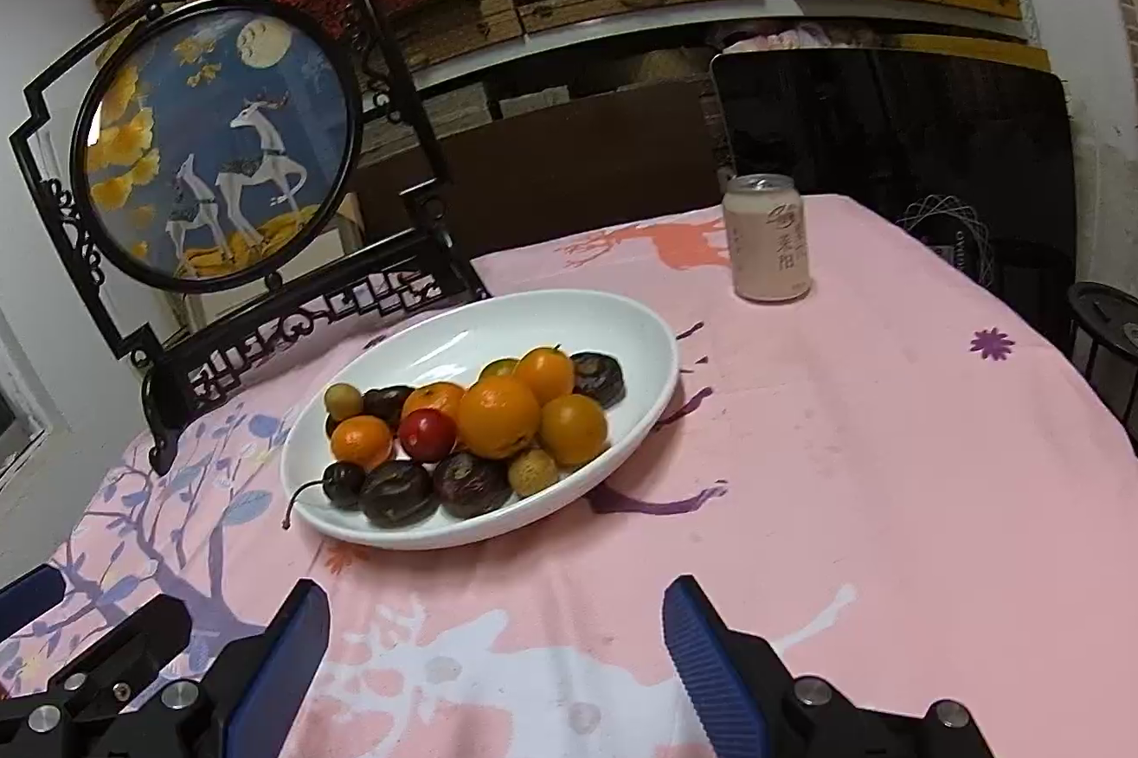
(1) Can the hand, opened 18 mm, get around the orange at (499, 414)? Yes or no?
Solution: No
(2) For my depth test, please say which of the red fruit and the black carved stand is the farther object.
Solution: The black carved stand
(3) The plate at (446, 348) or the orange at (499, 414): which one is farther away from the camera?
Solution: The plate
